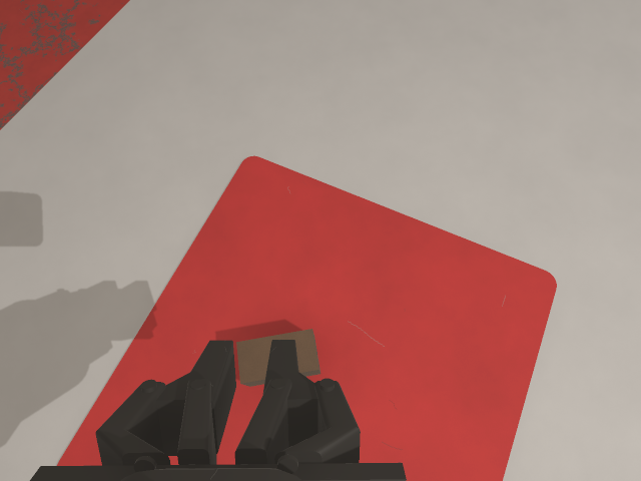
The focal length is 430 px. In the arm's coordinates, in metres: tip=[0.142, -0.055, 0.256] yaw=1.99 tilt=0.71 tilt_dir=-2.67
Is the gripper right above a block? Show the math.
Block: at (259, 354)
Spot straight below the gripper: (296, 388)
Offset right in the image ≈ -0.024 m
Offset up in the image ≈ 0.023 m
Image right, in the arm's axes = (cos(yaw), sin(yaw)) = (cos(1.99), sin(1.99)) = (-0.407, 0.913)
Image up, in the arm's axes = (-sin(yaw), cos(yaw)) = (-0.913, -0.407)
Move = offset right × image right + offset up × image up = -0.024 × (-0.407, 0.913) + 0.023 × (-0.913, -0.407) = (-0.011, -0.031) m
New position = tip + move = (0.142, -0.055) + (-0.011, -0.031) = (0.131, -0.086) m
Distance to move = √((-0.011)² + (-0.031)²) = 0.033 m
Lined up (within 0.02 m)? 0.033 ≥ 0.02, so no
